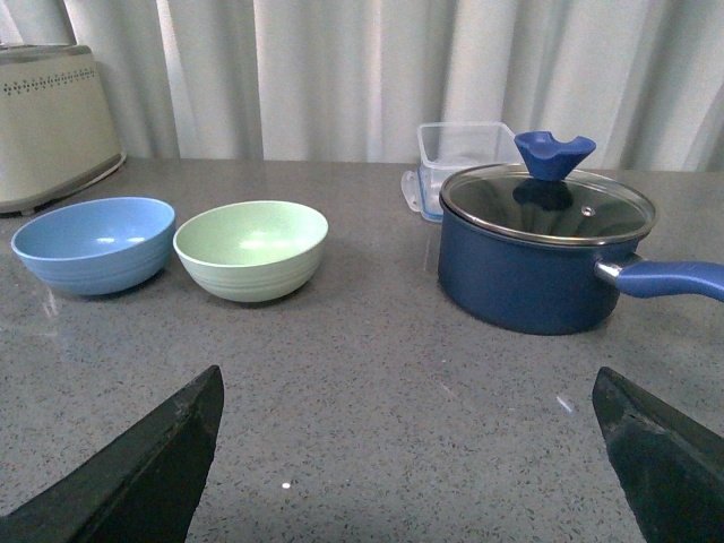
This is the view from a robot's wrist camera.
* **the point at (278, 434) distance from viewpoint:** 27.9 centimetres
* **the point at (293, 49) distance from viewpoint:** 69.0 centimetres
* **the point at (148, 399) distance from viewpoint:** 30.4 centimetres
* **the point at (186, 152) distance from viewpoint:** 78.8 centimetres
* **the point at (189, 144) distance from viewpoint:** 77.9 centimetres
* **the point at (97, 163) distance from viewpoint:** 69.1 centimetres
